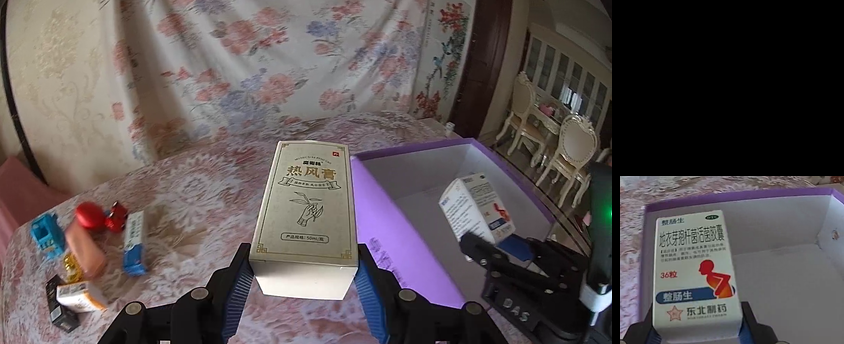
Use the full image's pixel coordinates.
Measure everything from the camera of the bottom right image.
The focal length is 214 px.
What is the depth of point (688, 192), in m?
0.52
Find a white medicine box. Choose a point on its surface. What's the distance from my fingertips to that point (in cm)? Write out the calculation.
Where the fingertips would meet: pixel (702, 311), depth ~ 12.9 cm
White medicine box: pixel (695, 276), depth ~ 10.0 cm
Forward = object depth - fingertip depth = 10.0 - 12.9 = -2.9 cm
Right of the fingertips ~ -0.4 cm
Down from the fingertips ~ -2.5 cm
Total distance = sqrt(forward**2 + right**2 + down**2) = sqrt((-2.9)**2 + (-0.4)**2 + (-2.5)**2) = 3.8 cm
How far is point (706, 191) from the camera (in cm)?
51.8
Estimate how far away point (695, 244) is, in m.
0.11
